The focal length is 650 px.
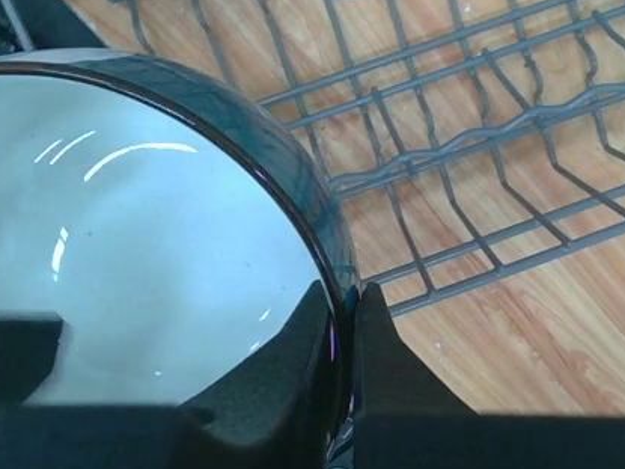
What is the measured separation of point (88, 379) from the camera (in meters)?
0.17

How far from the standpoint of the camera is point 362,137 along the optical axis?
334 mm

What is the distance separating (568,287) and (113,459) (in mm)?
368

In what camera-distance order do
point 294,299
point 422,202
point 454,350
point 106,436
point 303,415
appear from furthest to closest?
point 454,350, point 422,202, point 294,299, point 303,415, point 106,436

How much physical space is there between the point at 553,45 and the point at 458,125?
0.06 m

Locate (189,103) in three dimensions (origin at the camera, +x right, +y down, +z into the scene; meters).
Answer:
(-0.022, -0.024, 0.118)

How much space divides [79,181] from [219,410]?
0.09 meters

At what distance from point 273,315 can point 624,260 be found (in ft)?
0.91

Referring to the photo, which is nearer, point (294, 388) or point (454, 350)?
point (294, 388)

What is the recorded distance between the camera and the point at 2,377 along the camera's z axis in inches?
4.87

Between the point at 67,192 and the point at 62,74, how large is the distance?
0.140ft

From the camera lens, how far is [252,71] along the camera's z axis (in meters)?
0.32

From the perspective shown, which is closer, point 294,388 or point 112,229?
point 294,388

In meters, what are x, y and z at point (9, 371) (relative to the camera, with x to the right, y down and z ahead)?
(-0.055, 0.025, 0.125)

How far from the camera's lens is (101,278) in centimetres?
16.5

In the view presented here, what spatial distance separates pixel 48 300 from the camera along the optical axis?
16.6cm

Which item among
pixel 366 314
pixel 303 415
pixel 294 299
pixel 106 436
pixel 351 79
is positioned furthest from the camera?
pixel 351 79

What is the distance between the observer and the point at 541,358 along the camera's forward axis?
381mm

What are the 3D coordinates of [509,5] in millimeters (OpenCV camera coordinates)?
(99, -114, 311)

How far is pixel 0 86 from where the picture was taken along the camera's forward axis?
0.13 meters

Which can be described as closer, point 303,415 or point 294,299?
point 303,415

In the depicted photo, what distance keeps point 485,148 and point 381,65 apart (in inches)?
2.74

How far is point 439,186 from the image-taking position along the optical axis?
0.34 m
